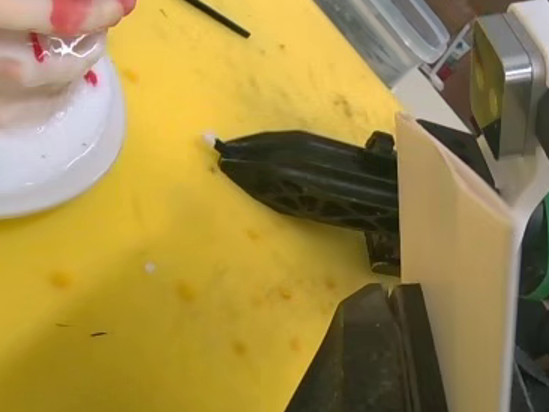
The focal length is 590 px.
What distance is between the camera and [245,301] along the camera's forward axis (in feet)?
0.63

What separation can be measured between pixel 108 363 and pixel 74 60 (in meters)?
0.07

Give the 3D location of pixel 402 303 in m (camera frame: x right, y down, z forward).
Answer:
(0.017, 0.013, 0.077)

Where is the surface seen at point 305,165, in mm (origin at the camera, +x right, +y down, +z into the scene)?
(12, -15, 223)

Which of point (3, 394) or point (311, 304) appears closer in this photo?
point (3, 394)

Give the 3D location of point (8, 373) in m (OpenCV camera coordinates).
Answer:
(-0.055, 0.035, 0.128)

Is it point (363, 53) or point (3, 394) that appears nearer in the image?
point (3, 394)

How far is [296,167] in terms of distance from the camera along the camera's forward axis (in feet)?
0.73

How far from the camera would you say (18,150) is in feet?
0.50

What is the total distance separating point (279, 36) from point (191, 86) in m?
0.12

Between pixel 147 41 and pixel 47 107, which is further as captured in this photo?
pixel 147 41

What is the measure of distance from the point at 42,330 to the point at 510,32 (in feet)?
0.54

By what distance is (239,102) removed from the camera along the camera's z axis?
0.27 m

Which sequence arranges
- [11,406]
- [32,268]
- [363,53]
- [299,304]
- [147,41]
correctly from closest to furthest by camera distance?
[11,406]
[32,268]
[299,304]
[147,41]
[363,53]

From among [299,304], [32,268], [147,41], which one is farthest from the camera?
[147,41]

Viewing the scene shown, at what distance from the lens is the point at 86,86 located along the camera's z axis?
0.18 m

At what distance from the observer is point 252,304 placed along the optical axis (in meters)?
0.19

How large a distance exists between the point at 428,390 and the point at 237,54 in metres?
0.26

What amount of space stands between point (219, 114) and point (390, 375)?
0.20 meters

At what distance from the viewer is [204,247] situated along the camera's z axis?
19.6 centimetres

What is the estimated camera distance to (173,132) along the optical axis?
0.22m

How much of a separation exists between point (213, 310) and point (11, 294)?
0.06 m

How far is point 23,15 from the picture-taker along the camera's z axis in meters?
0.13
